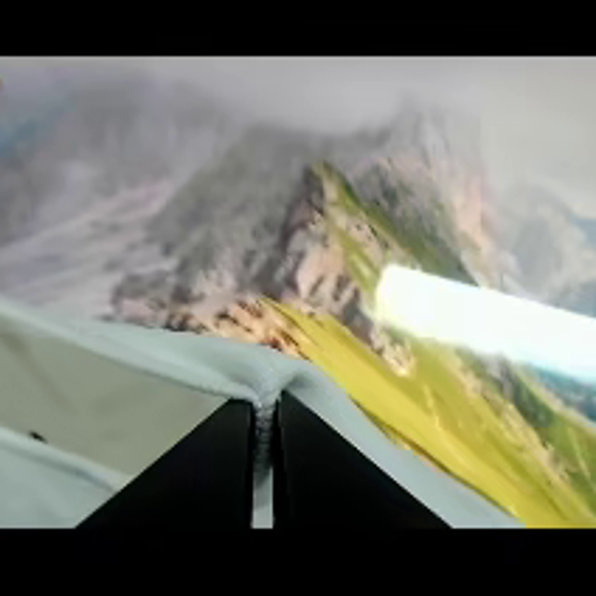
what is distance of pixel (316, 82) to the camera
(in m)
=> ~0.717 m.
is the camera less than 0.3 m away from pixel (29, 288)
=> No.
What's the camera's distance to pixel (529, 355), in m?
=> ~0.601 m.
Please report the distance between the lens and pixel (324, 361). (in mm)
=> ~611 mm.
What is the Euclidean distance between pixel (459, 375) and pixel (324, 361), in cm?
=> ~12.4 cm.
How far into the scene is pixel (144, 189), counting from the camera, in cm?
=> ~69.3 cm.
